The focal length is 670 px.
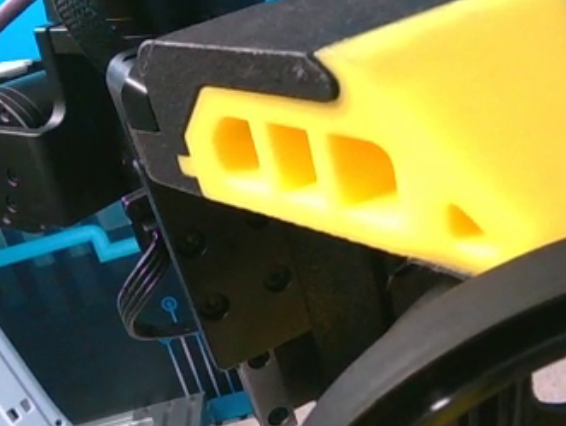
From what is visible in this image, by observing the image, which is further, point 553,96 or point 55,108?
point 55,108

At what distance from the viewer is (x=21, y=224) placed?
253mm

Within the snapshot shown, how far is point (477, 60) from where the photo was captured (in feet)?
0.249

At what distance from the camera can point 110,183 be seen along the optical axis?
247mm

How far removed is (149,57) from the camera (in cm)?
10.2

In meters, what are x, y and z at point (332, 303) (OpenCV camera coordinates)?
(0.012, 0.021, 0.155)

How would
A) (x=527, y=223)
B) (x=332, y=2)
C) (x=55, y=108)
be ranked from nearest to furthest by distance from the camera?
(x=527, y=223)
(x=332, y=2)
(x=55, y=108)

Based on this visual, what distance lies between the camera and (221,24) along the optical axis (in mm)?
98

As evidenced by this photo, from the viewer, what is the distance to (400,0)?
0.085 m

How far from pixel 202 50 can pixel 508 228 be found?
4.7 centimetres

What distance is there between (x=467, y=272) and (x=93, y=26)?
6.19 inches

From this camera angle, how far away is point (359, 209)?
86mm

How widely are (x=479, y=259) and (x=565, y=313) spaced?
0.043 ft

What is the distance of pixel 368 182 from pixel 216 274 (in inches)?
2.44

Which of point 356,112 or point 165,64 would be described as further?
point 165,64

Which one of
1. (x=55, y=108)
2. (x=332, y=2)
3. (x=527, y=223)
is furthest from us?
(x=55, y=108)

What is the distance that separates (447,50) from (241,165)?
38 millimetres

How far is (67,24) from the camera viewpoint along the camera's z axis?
0.684ft

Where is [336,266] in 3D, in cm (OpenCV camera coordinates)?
(1.2, 1.2, 15.1)

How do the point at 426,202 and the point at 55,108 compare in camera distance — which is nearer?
the point at 426,202

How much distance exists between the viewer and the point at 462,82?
0.075 meters

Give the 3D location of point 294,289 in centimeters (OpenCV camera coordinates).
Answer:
(0.3, 1.7, 15.1)
